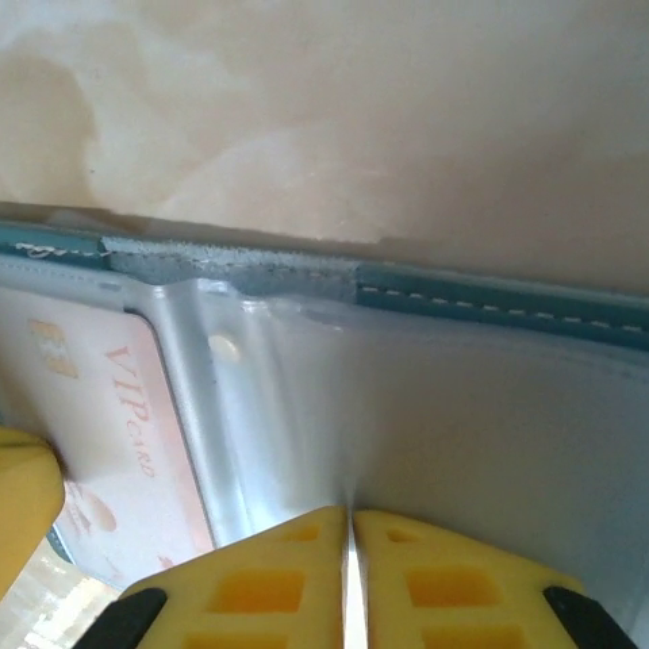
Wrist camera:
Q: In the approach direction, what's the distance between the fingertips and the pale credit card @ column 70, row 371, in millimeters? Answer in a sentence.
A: The remaining forward travel before the fingers are even with the pale credit card @ column 70, row 371 is 16 millimeters.
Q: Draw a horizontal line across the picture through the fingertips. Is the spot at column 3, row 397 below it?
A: Nope.
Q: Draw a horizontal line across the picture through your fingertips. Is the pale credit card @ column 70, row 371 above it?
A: Yep.
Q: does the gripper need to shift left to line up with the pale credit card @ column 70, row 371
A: yep
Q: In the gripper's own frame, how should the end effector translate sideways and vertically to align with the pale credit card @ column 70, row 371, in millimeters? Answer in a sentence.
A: The in-plane displacement from the gripper axis to the pale credit card @ column 70, row 371 amounts to 52 millimeters left and 24 millimeters up.
